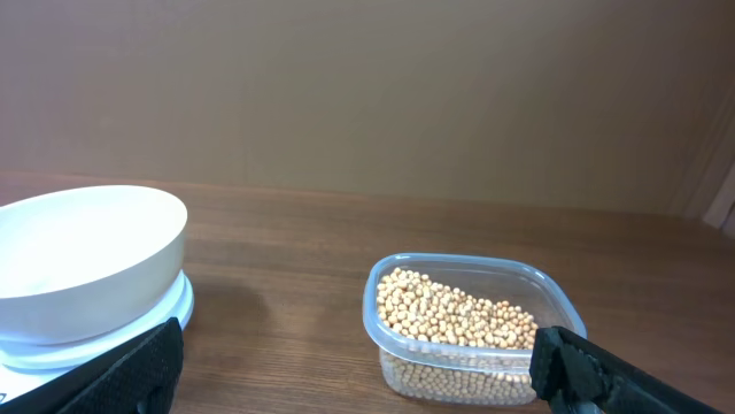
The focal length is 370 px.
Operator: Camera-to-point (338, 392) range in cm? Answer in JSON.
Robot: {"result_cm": 29.1}
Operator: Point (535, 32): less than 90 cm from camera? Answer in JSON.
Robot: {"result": true}
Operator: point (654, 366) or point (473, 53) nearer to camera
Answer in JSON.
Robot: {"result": "point (654, 366)"}
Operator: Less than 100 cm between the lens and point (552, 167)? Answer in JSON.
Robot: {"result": true}
